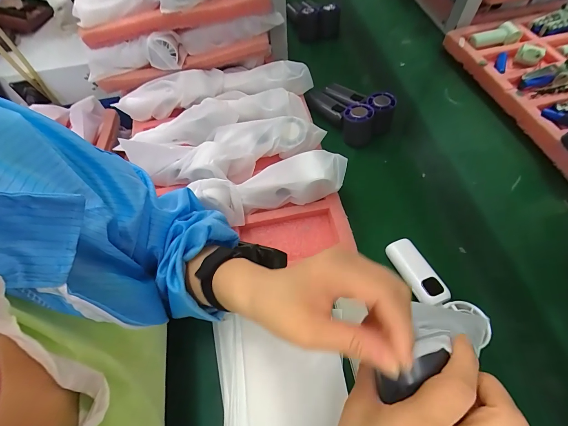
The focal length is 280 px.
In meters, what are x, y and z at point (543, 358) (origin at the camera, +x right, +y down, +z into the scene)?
(0.473, 0.265, 0.516)

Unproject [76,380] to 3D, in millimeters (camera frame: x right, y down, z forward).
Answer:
(-152, 122, 207)

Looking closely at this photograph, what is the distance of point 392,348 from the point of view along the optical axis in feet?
0.538

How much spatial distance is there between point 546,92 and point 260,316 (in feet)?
2.248

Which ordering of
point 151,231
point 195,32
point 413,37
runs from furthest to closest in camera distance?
point 413,37, point 195,32, point 151,231

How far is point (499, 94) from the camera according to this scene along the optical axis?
22.18 inches

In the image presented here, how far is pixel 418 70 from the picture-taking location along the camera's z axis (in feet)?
2.826

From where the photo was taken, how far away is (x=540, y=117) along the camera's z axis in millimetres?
506

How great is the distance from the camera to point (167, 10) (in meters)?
0.456

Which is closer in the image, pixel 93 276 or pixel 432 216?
pixel 93 276

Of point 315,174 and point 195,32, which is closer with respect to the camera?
point 315,174

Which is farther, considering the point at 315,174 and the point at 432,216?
the point at 432,216

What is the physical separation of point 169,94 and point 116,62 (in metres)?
0.110

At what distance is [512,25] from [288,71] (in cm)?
52.9

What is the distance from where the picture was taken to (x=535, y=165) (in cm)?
54.8

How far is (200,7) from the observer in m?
0.458

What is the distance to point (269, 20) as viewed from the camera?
52.9cm

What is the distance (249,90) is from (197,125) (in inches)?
5.31

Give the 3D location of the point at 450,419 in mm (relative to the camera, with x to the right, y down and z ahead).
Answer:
(94, 117, 161)

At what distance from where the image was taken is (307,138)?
0.462 meters

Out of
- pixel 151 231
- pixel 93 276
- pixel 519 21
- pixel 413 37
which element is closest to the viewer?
pixel 93 276

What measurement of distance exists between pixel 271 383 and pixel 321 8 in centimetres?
78.0

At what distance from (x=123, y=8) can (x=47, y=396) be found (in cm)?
52.6
